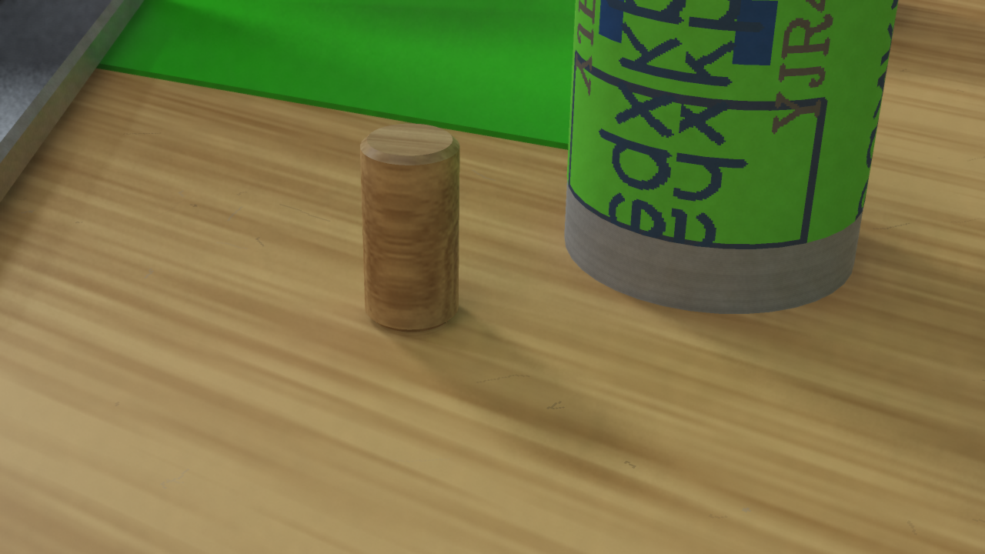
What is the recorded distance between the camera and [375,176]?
24.8 centimetres

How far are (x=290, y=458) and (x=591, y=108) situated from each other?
97 mm

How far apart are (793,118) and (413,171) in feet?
0.242

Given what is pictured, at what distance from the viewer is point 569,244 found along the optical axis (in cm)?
29.3

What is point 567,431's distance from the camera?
0.765ft

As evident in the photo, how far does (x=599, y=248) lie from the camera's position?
0.918 ft

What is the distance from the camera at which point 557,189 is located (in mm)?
326

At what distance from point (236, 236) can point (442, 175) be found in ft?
0.234

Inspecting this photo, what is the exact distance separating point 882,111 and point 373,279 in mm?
187

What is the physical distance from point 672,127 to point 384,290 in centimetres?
6.5

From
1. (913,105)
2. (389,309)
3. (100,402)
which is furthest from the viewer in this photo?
(913,105)

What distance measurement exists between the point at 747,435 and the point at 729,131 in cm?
5.9

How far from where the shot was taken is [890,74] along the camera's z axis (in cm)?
40.8

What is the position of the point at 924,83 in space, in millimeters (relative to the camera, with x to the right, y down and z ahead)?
(131, -59, 401)

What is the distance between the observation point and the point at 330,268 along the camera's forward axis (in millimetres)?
286

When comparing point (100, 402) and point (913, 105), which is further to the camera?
point (913, 105)

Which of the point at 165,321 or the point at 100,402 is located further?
the point at 165,321

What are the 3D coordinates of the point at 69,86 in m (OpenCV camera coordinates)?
(-0.116, -0.052, 0.361)

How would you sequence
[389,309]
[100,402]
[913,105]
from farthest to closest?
1. [913,105]
2. [389,309]
3. [100,402]

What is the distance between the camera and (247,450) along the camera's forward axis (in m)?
0.226

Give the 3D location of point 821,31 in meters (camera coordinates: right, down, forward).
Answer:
(0.061, -0.046, 0.246)

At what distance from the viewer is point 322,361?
25.3 centimetres

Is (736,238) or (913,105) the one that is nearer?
(736,238)
